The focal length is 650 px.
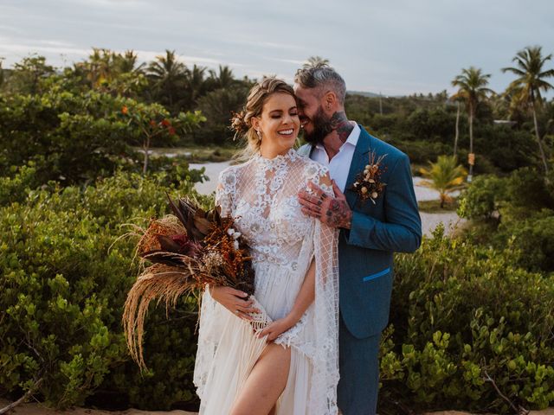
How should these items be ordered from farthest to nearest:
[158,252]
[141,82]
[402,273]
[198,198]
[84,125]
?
[141,82] > [84,125] > [198,198] > [402,273] > [158,252]

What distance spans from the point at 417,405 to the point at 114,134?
7.09m

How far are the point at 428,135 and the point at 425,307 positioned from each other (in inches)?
1991

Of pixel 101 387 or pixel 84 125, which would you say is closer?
pixel 101 387

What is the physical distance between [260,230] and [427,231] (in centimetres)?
1965

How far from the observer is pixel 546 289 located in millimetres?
5535

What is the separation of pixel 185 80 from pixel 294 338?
1852 inches

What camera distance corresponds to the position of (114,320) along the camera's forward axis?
13.9ft

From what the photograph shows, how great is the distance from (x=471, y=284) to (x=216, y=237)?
10.0 feet

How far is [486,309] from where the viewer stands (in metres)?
4.97

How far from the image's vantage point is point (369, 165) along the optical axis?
2.86 metres

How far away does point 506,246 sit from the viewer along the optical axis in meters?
13.5

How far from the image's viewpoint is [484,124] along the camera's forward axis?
55094mm

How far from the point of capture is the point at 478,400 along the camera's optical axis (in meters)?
4.64

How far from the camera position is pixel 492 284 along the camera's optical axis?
5.22 metres

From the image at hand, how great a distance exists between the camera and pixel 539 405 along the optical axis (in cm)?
436

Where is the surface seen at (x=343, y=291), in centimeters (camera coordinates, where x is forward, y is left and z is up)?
(295, -30, -38)

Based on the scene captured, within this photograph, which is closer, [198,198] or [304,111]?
[304,111]

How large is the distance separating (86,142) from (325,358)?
8.30 meters

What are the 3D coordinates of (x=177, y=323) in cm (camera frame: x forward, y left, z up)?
(470, 73, -85)

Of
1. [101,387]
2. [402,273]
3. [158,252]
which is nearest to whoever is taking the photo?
[158,252]

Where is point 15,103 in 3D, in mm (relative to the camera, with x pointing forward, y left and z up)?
(10375, 4205, 1675)

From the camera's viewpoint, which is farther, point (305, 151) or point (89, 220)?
point (89, 220)
